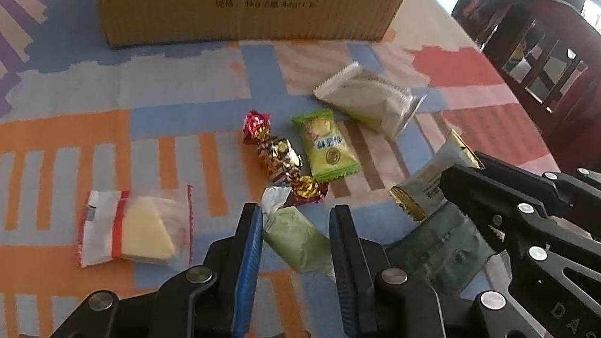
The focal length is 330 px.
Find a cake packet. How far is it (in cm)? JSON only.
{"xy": [378, 103], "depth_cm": 20.1}
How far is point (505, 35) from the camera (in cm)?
47.6
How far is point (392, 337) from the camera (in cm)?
6.6
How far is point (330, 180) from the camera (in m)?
0.187
